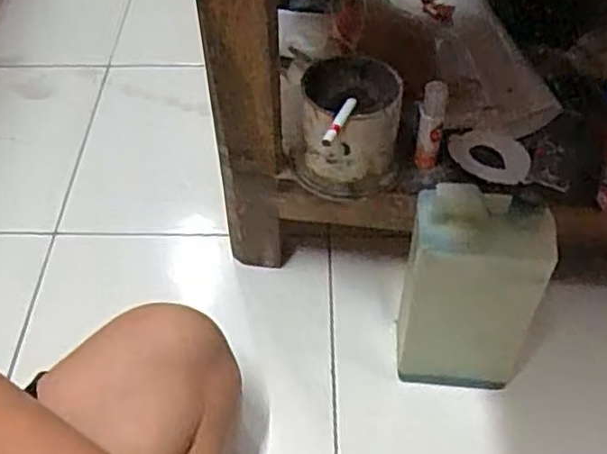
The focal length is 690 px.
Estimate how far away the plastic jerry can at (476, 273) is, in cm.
55.0
